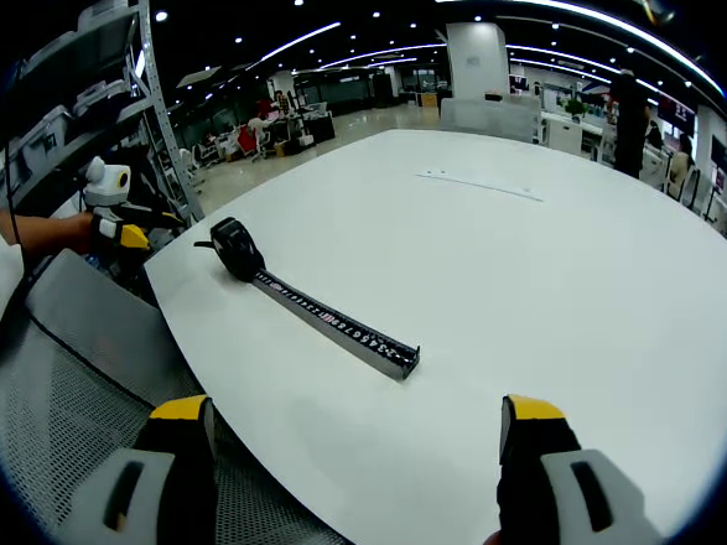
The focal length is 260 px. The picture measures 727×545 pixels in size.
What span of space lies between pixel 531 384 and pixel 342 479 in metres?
0.18

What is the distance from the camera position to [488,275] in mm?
294

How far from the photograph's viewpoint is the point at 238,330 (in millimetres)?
286

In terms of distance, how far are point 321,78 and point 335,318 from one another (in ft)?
22.73

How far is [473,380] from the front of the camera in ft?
0.65

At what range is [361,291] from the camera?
0.31 meters

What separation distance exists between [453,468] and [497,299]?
0.18 metres

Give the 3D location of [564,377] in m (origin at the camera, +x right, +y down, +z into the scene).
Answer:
(0.186, 0.095, 0.175)

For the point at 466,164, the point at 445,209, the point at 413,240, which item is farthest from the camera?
the point at 466,164

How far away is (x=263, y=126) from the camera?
13.565 feet

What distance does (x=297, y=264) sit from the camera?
371 millimetres

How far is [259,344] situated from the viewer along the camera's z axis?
0.869ft

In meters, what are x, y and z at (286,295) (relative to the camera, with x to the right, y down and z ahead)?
(-0.094, 0.028, 0.309)

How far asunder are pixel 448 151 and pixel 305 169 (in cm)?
45.6

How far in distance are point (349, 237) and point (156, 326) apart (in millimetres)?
340

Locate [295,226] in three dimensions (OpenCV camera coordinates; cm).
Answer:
(-12.6, -8.6, 46.9)

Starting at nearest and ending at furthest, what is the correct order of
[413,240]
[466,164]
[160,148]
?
[413,240] → [466,164] → [160,148]

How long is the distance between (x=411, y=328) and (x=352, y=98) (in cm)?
697.1

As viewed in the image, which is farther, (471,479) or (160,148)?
(160,148)

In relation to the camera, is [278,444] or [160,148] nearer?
[278,444]

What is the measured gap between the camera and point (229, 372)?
239mm

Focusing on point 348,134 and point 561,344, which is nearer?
point 561,344

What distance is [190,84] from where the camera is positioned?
372.6cm
